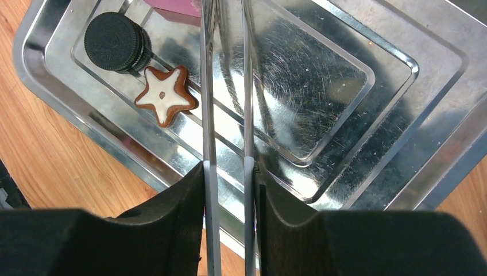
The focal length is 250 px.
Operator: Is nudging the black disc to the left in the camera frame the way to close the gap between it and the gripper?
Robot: no
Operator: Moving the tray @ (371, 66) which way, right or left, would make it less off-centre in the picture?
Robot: left
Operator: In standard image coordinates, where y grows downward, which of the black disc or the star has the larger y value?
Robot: the star
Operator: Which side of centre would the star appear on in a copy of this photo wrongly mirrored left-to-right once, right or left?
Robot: right
